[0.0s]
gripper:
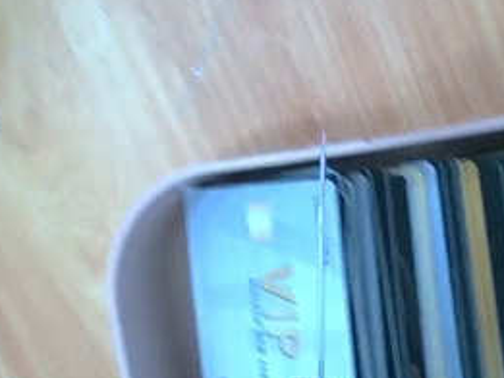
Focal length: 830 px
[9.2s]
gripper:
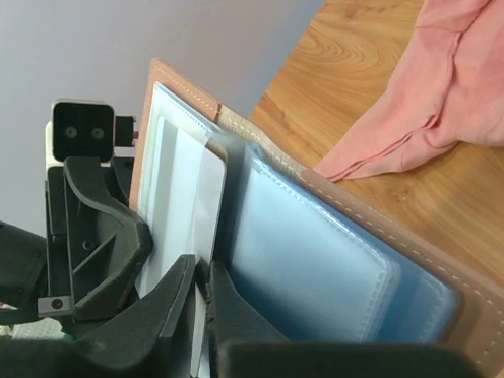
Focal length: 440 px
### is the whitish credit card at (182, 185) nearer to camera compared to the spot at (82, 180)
yes

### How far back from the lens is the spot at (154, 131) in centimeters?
17.6

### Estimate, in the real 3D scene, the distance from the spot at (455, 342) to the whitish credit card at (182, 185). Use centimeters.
10.0

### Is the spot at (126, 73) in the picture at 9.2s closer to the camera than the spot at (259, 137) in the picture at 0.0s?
no

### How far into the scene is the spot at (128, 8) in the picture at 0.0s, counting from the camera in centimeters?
28.9

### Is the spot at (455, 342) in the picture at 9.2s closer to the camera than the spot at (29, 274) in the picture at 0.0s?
yes

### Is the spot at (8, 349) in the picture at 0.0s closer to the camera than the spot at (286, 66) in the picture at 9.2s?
yes

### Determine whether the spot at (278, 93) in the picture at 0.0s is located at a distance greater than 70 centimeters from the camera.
no

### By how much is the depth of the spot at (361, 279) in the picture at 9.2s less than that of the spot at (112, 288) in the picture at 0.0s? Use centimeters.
15.2

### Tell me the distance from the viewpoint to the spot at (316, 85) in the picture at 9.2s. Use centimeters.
62.9

